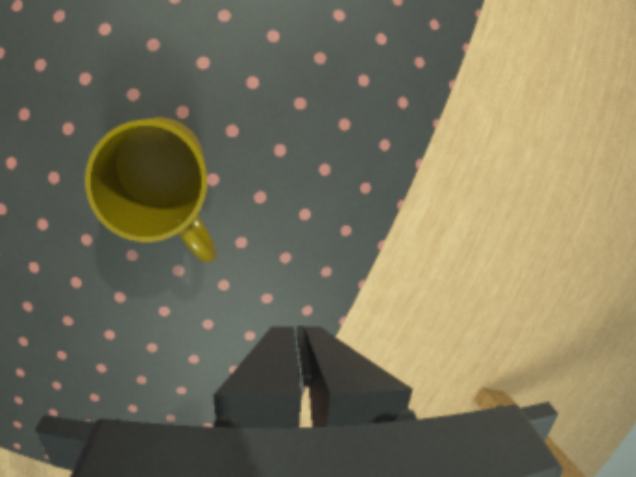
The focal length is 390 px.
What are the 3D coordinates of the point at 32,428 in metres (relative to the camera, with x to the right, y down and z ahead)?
(-0.297, 0.204, 0.305)

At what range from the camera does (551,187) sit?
1276 mm

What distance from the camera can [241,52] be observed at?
0.265 m

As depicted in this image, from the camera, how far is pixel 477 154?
1.133 meters

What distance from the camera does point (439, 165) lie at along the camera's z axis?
3.619 ft

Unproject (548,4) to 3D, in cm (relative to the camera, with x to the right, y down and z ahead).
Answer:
(82.6, -80.0, 105.0)

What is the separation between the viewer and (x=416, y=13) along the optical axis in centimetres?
29.3

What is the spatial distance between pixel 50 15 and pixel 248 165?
197 mm

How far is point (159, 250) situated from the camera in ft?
0.963

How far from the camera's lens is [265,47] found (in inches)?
10.60

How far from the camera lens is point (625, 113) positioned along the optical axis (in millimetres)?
1316

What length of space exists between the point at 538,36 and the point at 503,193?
560 mm

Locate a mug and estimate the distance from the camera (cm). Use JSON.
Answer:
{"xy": [150, 183], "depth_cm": 27.2}

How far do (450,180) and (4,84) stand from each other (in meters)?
1.112
